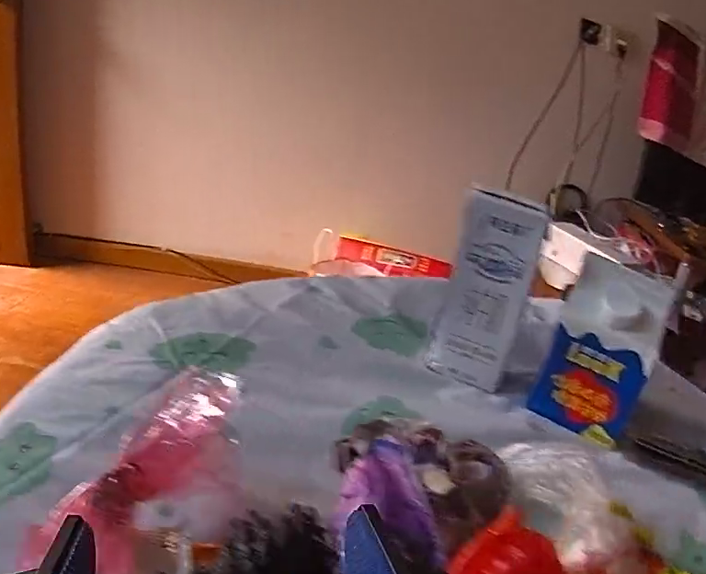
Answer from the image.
Are the camera and point (x=114, y=354) separated by more than 0.5 feet? Yes or no?
Yes

Depth-wise, point (x=294, y=133) or point (x=295, y=324): which comes first? Tell me briefly.
From the camera's viewpoint, the closer of point (x=294, y=133) and point (x=295, y=324) is point (x=295, y=324).

What distance is there between point (x=114, y=354) and point (x=269, y=267)? Tell me briefly.
From point (x=114, y=354) to point (x=269, y=267) it is 5.0 feet.

What's the range from the camera to point (x=241, y=149)? Tell me briefly.
From where the picture was taken, point (x=241, y=149) is about 5.6 feet away.

